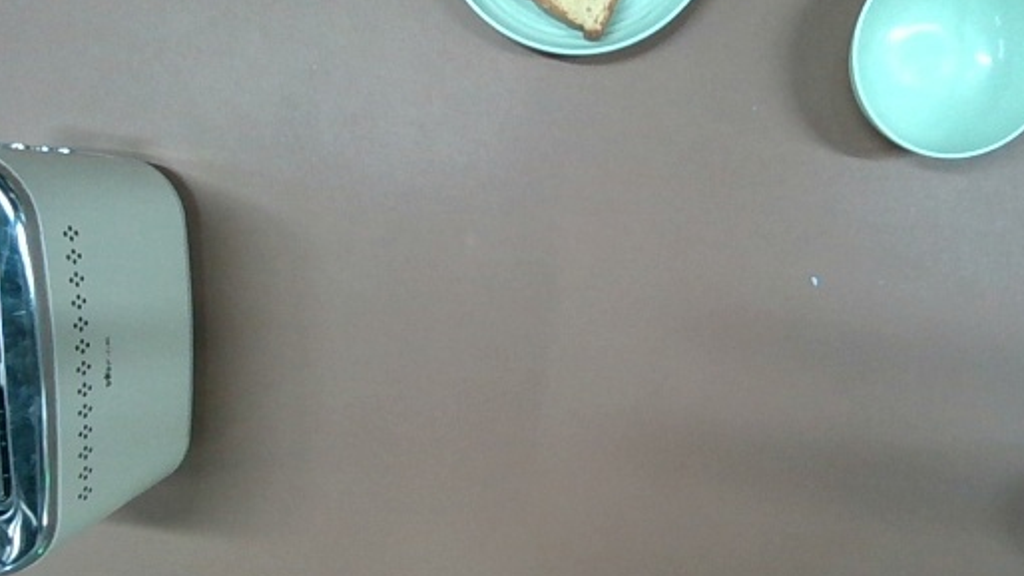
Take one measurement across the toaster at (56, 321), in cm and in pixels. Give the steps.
Actual span ≈ 23.7 cm
Edge pixels: (56, 148), (56, 543)
Apparent span = 543 - 148 = 395 px
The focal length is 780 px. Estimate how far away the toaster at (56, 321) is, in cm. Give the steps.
Distance from the camera = focal length × actual span / apparent span = 780 × 23.7 / 395 = 46.8 cm
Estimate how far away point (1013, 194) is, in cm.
55.2
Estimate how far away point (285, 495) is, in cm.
61.5
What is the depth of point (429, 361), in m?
0.591
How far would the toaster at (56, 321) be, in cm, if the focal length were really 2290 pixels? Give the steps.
Distance from the camera = focal length × actual span / apparent span = 2290 × 23.7 / 395 = 137.4 cm
